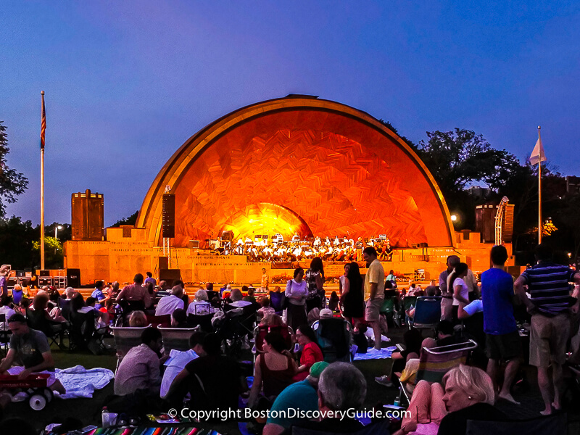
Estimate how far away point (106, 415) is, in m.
5.131
